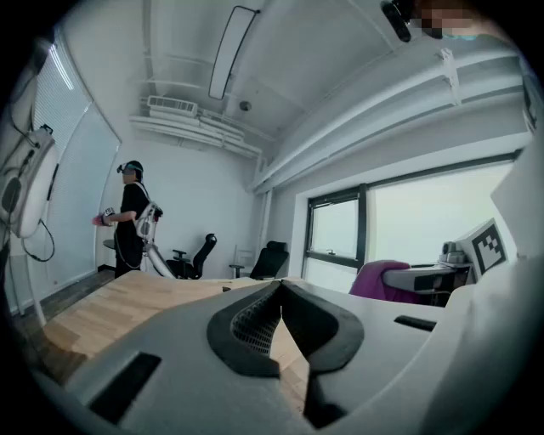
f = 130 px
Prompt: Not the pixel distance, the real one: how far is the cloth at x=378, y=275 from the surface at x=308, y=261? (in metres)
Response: 1.873 metres

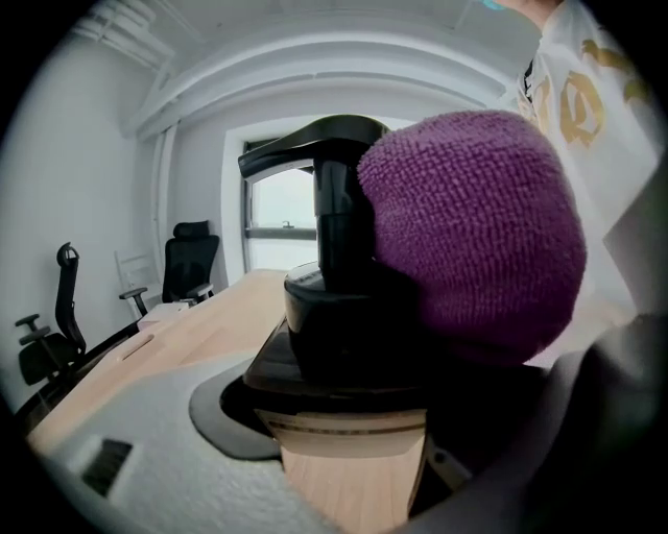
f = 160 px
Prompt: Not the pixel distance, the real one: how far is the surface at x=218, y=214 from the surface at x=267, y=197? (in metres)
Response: 0.469 metres

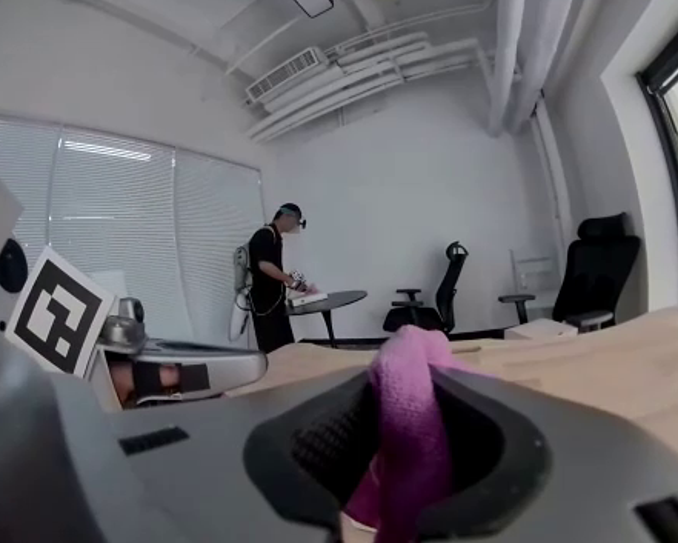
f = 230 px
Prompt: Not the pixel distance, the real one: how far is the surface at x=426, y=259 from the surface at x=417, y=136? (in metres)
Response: 1.272 metres

